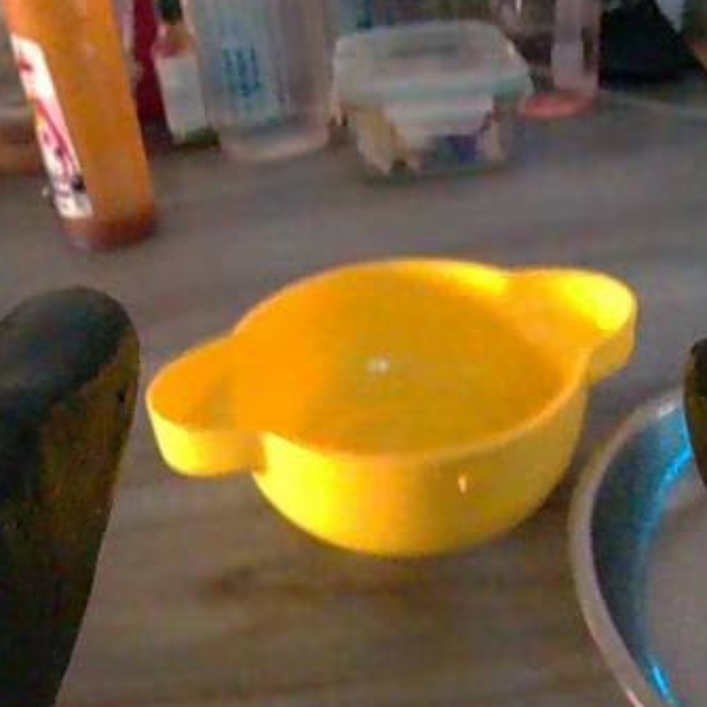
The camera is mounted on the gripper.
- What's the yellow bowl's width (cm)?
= 11.1
